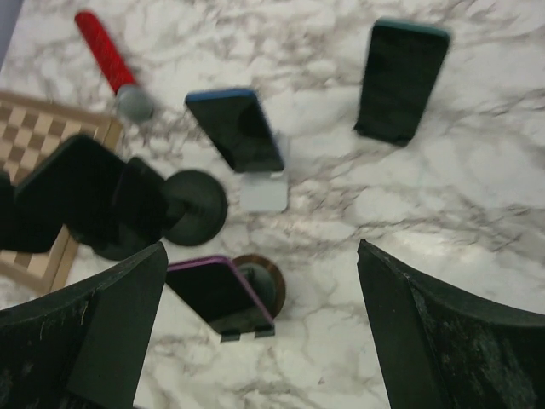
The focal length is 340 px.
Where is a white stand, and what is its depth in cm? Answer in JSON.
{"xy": [262, 193], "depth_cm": 45.2}
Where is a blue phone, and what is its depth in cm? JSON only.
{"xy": [234, 129], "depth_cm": 34.0}
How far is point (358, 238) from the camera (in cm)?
42.0
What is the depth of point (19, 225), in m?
0.321
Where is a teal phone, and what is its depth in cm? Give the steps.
Pixel: (400, 81)
Endpoints: (364, 75), (431, 89)
Span in pixels = sqrt((431 - 364)^2 + (89 - 75)^2) = 68 px
Physical span: about 6.8 cm
Depth = focal length * physical span / span in pixels = 340 * 6.8 / 68 = 34.0 cm
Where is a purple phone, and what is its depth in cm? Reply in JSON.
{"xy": [217, 294], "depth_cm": 32.6}
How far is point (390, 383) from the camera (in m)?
0.107
